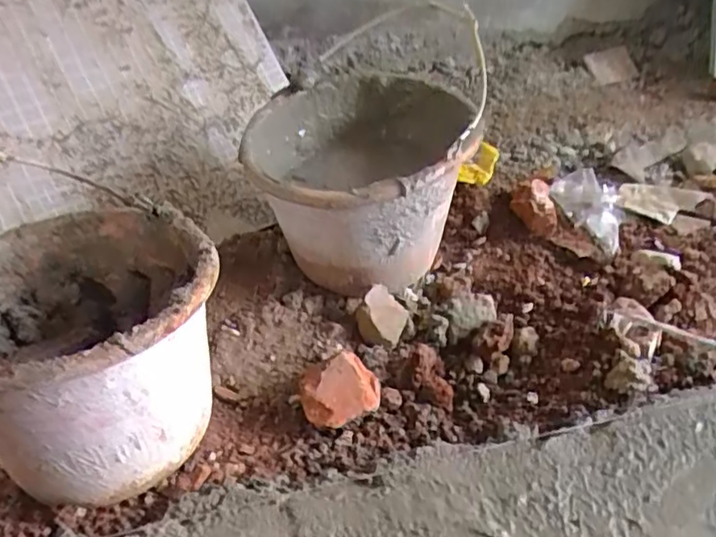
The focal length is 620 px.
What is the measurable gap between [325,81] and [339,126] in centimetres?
6.5

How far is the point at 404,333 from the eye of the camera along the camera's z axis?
0.734 m

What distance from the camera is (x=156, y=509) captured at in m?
0.549

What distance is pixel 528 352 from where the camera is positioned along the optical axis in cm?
70.2

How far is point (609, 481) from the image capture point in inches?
19.98

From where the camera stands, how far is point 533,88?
1159mm

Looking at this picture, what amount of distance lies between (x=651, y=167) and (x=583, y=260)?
29.5 cm

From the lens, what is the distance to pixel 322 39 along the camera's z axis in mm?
1221

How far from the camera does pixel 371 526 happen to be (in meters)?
0.495

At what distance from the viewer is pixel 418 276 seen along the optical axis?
0.795m

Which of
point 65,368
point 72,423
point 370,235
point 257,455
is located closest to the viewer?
point 65,368

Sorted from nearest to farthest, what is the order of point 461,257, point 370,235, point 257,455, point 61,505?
point 61,505 → point 257,455 → point 370,235 → point 461,257

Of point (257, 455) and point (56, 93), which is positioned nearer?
point (257, 455)

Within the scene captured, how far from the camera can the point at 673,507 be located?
484mm

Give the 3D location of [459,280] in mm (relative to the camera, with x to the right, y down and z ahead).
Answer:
(132, 15, 807)

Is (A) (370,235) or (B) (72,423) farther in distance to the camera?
(A) (370,235)

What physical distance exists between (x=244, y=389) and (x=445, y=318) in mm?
244

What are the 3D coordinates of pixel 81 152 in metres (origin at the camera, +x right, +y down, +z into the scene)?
(-0.375, -0.157, 0.843)

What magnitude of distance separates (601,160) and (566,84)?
12.50 inches

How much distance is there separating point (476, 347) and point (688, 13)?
104.1 centimetres

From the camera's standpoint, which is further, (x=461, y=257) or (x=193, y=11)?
(x=193, y=11)

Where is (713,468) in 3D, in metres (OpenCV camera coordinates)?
(0.291, 0.163, 0.508)

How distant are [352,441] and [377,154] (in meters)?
0.428
